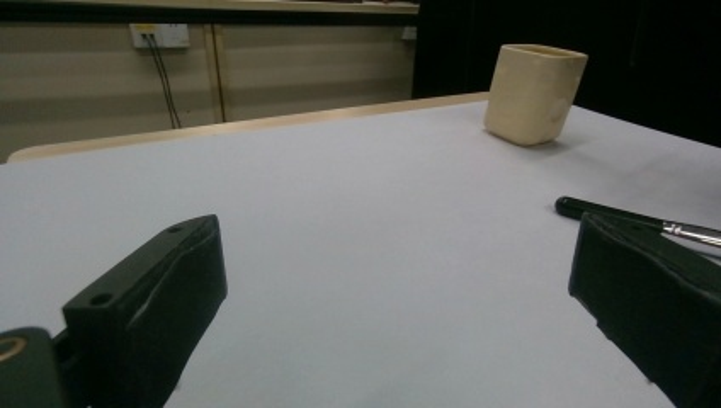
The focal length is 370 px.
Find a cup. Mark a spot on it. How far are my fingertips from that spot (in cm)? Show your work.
Where the fingertips would meet: pixel (392, 228), depth ≈ 11.4 cm
Cup: pixel (534, 94), depth ≈ 42.3 cm
Forward = object depth - fingertip depth = 42.3 - 11.4 = 30.9 cm
Right of the fingertips ≈ 19.0 cm
Down from the fingertips ≈ -13.4 cm
Straight-line distance = sqrt(forward^2 + right^2 + down^2) = sqrt(30.9^2 + 19.0^2 + (-13.4)^2) = 38.7 cm
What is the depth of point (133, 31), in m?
1.18
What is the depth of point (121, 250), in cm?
24.5
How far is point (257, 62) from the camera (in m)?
1.47
